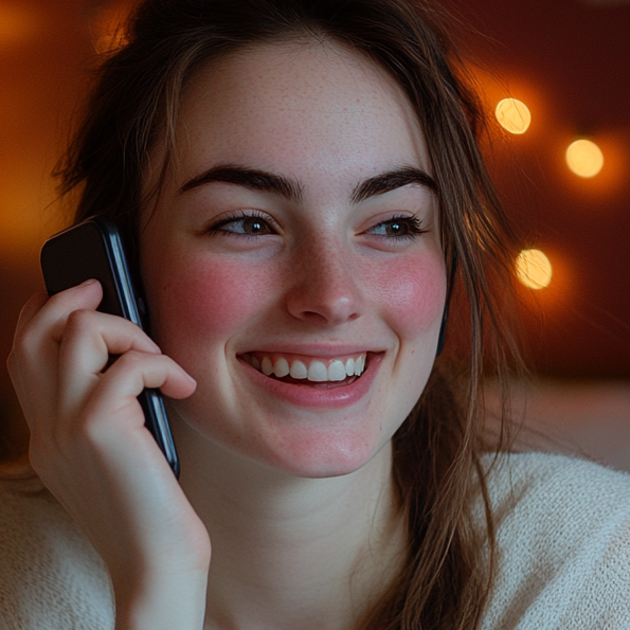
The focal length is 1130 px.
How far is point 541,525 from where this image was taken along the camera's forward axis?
3.80ft

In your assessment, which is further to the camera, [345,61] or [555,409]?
[555,409]

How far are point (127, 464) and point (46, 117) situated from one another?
252 centimetres

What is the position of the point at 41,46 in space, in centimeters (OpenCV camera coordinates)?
(-79, -78, 328)

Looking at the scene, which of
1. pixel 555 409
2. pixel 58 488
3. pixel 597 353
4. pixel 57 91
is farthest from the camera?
pixel 57 91

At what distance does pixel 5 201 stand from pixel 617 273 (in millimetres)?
1808

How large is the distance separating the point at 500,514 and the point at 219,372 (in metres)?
0.36

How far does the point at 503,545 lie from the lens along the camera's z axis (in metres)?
1.16

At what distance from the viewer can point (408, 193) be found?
109cm

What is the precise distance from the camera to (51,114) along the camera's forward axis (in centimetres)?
329

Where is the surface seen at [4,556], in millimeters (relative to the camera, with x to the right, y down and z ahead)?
(-317, 246, 1144)

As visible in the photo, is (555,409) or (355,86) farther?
(555,409)

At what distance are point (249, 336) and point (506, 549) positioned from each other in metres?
0.36

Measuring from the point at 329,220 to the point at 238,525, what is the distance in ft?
1.06

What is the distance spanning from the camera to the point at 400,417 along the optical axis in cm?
110

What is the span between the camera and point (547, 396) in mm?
2370

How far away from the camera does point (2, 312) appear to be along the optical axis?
3.44m

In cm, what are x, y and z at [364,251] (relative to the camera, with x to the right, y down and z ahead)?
(5, -6, 106)

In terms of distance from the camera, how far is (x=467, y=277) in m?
1.16

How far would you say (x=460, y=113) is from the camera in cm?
116

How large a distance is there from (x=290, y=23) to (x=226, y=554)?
54cm

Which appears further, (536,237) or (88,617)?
(536,237)

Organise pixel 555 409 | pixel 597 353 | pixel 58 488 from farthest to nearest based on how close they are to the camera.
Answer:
pixel 597 353, pixel 555 409, pixel 58 488
